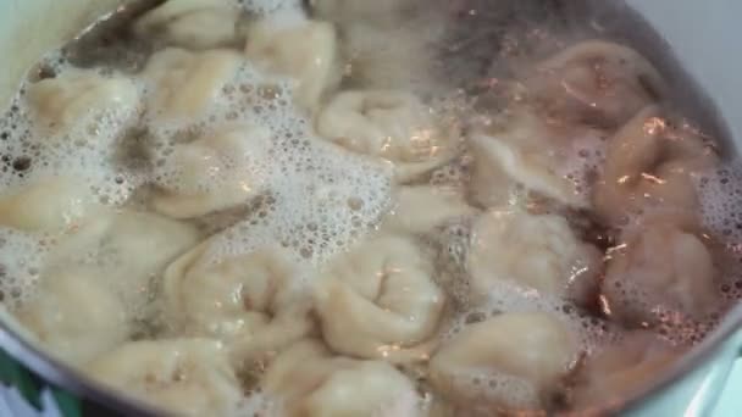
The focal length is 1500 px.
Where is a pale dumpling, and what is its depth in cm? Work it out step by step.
Position in the image: (504, 360)
Endpoints: (430, 378), (576, 343)
Size in the image = √((576 − 430)² + (378 − 343)²) = 150 px
True size ≈ 4.1 cm
Distance = focal length × true size ÷ size in the image = 1500 × 4.1 ÷ 150 = 41.0 cm
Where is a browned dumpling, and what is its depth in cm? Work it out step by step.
Position in the image: (596, 83)
Endpoints: (525, 84), (664, 82)
Size in the image = √((664 − 525)² + (84 − 82)²) = 139 px
True size ≈ 4.6 cm
Distance = focal length × true size ÷ size in the image = 1500 × 4.6 ÷ 139 = 49.6 cm
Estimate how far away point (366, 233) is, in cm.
44.7
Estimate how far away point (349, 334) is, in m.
0.42
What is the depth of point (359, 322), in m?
0.42
